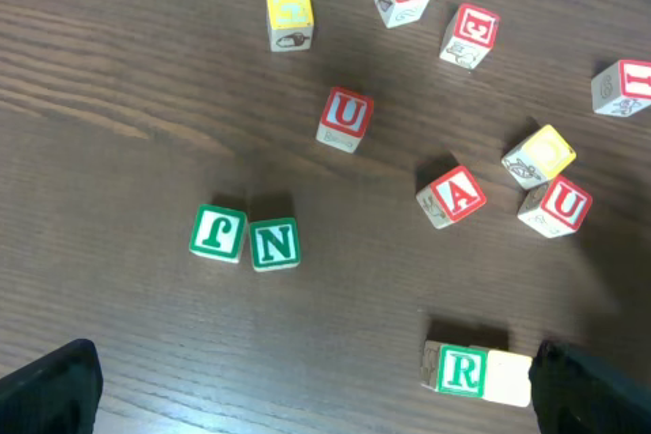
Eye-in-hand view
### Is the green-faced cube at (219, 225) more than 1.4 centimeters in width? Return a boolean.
True

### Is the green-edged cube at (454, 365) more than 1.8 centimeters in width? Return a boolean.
True

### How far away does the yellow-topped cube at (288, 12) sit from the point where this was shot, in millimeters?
308

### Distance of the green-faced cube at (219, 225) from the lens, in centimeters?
27.3

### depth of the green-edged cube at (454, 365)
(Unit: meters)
0.270

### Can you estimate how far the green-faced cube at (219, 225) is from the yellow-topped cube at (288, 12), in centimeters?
15.6

